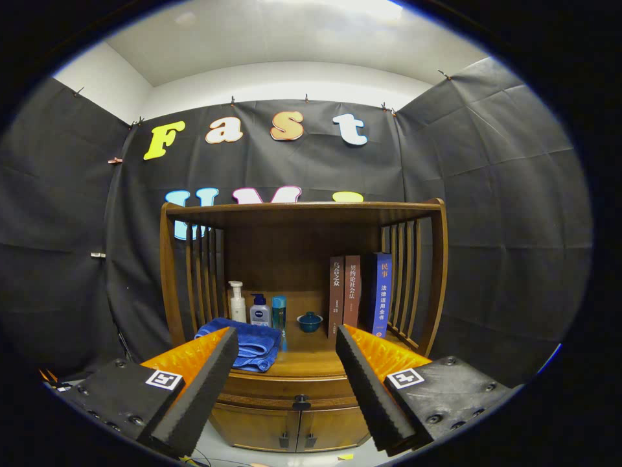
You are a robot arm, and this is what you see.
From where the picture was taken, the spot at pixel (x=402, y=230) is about 56.7 centimetres away.
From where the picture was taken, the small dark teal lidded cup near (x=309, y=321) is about 56.0 centimetres away.
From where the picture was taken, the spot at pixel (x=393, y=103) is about 136.8 centimetres away.
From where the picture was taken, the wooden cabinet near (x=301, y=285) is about 68.2 centimetres away.
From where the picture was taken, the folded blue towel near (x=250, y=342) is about 37.9 centimetres away.
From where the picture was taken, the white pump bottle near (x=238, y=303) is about 53.8 centimetres away.
